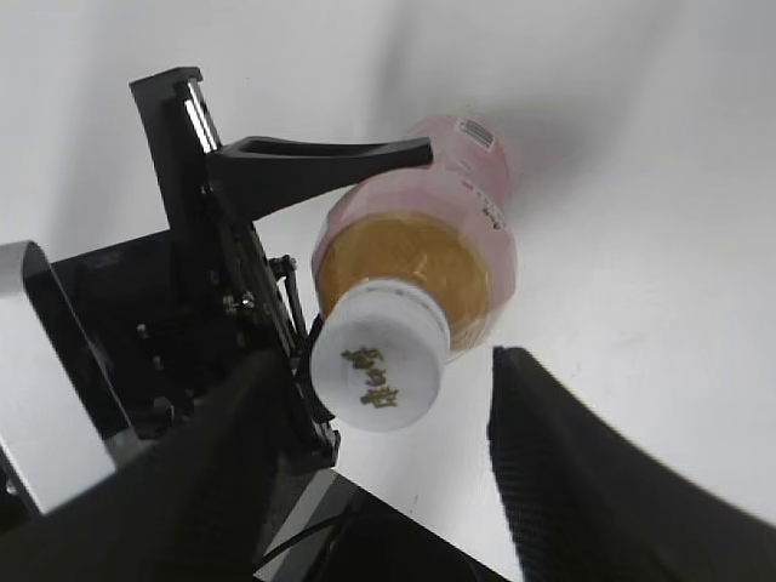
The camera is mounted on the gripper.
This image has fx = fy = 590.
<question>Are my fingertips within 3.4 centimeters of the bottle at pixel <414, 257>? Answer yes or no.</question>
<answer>No.</answer>
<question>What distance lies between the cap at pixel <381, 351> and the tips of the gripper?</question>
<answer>0.4 inches.</answer>
